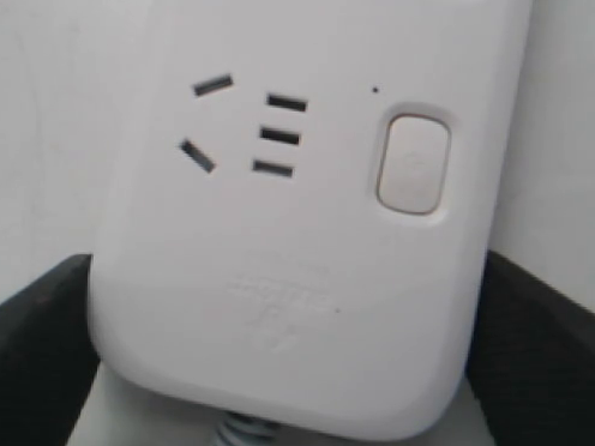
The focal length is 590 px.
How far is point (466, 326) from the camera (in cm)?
10.4
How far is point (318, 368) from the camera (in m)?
0.103
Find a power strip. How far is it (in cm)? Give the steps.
Position in the image: (292, 260)
Opposite edges: (141, 112), (500, 178)
Size in the image = √((500 − 141)² + (178 − 112)²) = 365 px
Physical size ≈ 6.9 cm
Distance = focal length × physical size ÷ size in the image = 590 × 6.9 ÷ 365 = 11.2 cm
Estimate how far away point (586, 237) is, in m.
0.132
